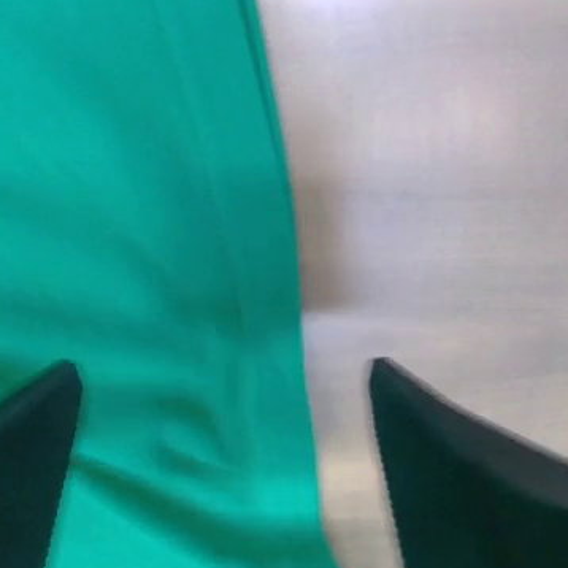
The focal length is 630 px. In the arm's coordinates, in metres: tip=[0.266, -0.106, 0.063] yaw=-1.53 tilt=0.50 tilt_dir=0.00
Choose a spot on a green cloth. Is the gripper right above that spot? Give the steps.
Green cloth: at (10, 148)
Where the gripper would land: (223, 301)
Error right in the picture ≈ -0.057 m
Error up in the picture ≈ 0.047 m
Picture right, in the arm's axes = (cos(yaw), sin(yaw)) = (cos(-1.53), sin(-1.53)) = (0.041, -0.999)
Picture up, in the arm's axes = (-sin(yaw), cos(yaw)) = (0.999, 0.041)
Move = error right × picture right + error up × picture up = -0.057 × (0.041, -0.999) + 0.047 × (0.999, 0.041) = (0.045, 0.059) m
New position = tip + move = (0.266, -0.106) + (0.045, 0.059) = (0.311, -0.047) m
Length of the move = √(0.045² + 0.059²) = 0.074 m
Lined up (within 0.02 m)? 0.074 ≥ 0.02, so no
